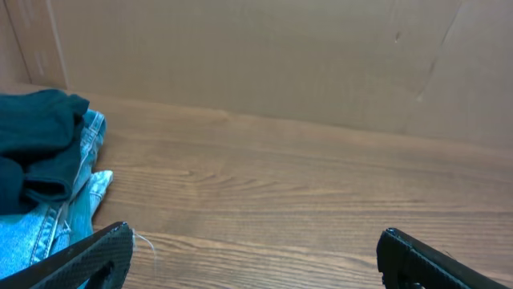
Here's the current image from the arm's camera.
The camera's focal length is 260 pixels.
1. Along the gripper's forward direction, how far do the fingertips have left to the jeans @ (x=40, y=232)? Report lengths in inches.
About 3.1 in, forward only.
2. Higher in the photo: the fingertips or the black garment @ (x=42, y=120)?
In the photo, the black garment @ (x=42, y=120) appears higher than the fingertips.
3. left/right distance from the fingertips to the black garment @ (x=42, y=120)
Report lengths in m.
For the black garment @ (x=42, y=120): 0.234 m to the left.
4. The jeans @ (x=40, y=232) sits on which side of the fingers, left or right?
Left for the jeans @ (x=40, y=232).
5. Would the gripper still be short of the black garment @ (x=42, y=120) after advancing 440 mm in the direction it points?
No.
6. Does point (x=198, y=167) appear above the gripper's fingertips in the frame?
Yes.
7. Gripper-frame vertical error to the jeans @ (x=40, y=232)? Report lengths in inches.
The gripper's vertical error to the jeans @ (x=40, y=232), expressed in its own frame, is 3.0 in down.
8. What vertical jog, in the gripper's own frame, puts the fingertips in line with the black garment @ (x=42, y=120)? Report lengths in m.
In gripper coordinates, the vertical correction needed to align with the black garment @ (x=42, y=120) is 0.028 m down.
